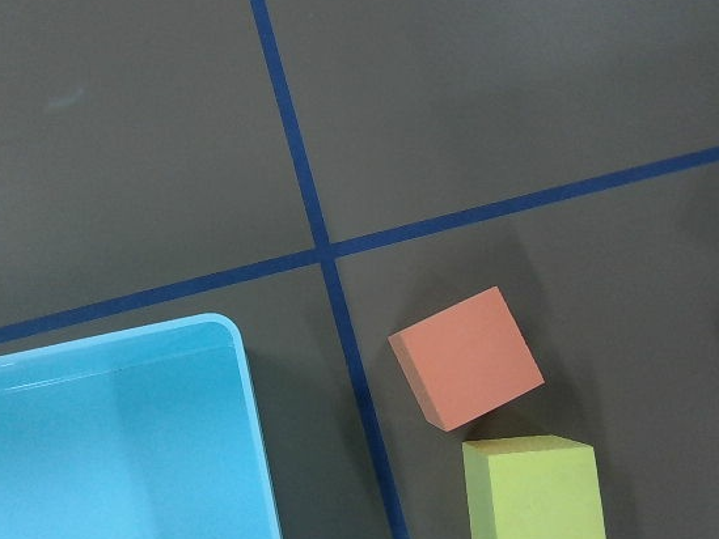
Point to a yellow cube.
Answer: <536, 504>
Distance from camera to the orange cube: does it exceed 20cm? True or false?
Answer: true
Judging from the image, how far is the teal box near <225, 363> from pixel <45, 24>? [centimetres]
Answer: 26.0
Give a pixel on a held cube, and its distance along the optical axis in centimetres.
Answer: can't see any held cube
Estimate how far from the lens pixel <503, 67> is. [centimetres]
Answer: 43.0
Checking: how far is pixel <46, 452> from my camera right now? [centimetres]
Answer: 36.7
